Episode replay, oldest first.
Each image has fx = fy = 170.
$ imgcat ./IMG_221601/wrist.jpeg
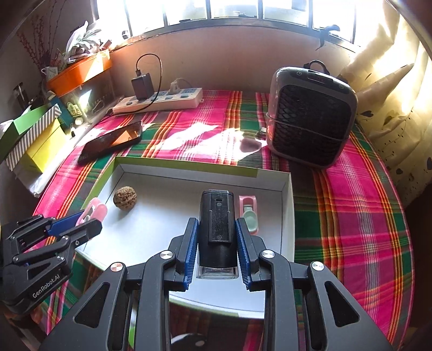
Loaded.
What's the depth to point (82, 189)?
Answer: about 22.8 centimeters
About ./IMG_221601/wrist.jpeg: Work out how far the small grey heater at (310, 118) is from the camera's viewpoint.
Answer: about 16.4 centimeters
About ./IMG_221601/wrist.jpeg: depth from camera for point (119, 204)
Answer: about 17.9 centimeters
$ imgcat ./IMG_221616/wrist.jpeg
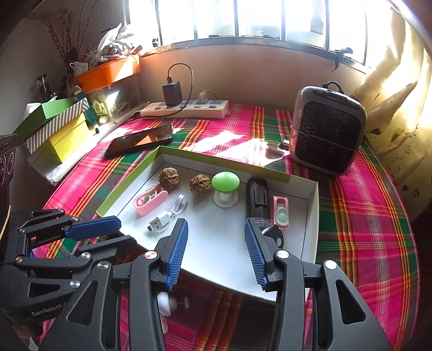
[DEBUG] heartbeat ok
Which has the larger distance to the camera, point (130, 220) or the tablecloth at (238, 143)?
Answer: the tablecloth at (238, 143)
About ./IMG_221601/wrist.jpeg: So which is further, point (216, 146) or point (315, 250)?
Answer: point (216, 146)
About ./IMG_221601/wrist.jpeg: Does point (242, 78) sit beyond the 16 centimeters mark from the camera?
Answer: yep
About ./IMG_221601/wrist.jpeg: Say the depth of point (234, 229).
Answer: about 11.2 centimeters
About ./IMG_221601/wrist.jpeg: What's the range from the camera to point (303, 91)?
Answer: about 14.7 centimeters
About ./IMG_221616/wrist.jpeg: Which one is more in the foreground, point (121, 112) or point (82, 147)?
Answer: point (82, 147)
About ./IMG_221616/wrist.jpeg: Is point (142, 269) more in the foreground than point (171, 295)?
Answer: yep
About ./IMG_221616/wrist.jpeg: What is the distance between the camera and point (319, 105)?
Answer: about 17.6 centimeters
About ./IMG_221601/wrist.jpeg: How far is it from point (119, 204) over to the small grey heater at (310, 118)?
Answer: about 25.2 centimeters
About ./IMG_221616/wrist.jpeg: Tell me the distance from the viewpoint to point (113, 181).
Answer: about 25.7 centimeters
